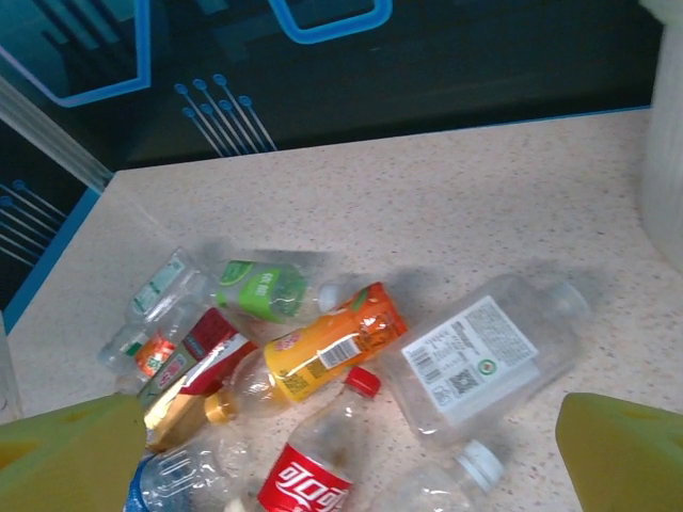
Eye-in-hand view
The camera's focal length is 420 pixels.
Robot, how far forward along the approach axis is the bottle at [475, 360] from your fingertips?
Close to 181mm.
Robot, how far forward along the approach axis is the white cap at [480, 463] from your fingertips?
Close to 128mm.
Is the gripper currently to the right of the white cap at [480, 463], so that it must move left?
no
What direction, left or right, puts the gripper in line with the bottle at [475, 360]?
Should be right.
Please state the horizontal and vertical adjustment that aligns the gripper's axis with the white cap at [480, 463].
The gripper should go 94mm right and 182mm down.
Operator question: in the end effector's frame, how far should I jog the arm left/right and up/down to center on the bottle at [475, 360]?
The gripper should go 97mm right and 134mm down.
